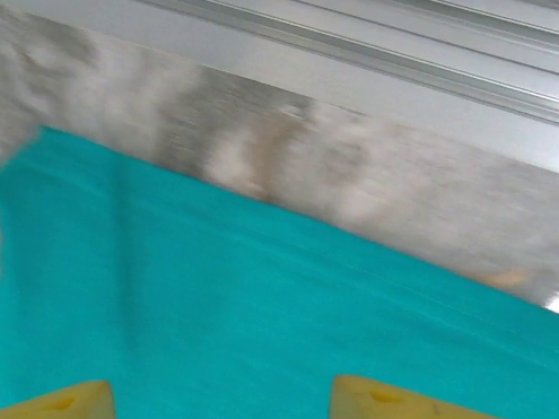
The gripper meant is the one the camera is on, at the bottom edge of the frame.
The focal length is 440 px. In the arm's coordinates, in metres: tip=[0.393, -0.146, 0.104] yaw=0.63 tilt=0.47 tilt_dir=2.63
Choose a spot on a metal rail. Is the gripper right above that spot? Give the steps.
Metal rail: at (363, 29)
Where the gripper would land: (265, 317)
Gap right in the image ~ 0.040 m
Gap up in the image ~ 0.113 m
Image right, in the arm's axes = (cos(yaw), sin(yaw)) = (cos(0.63), sin(0.63)) = (0.808, 0.589)
Image up, in the arm's axes = (-sin(yaw), cos(yaw)) = (-0.589, 0.808)
Move = gap right * image right + gap up * image up = 0.040 * (0.808, 0.589) + 0.113 * (-0.589, 0.808) = (-0.034, 0.115) m
Target = tip + move = (0.393, -0.146) + (-0.034, 0.115) = (0.359, -0.031) m
Length of the move = sqrt((-0.034)**2 + 0.115**2) = 0.120 m
Lined up (within 0.02 m)? 0.120 >= 0.02, so no
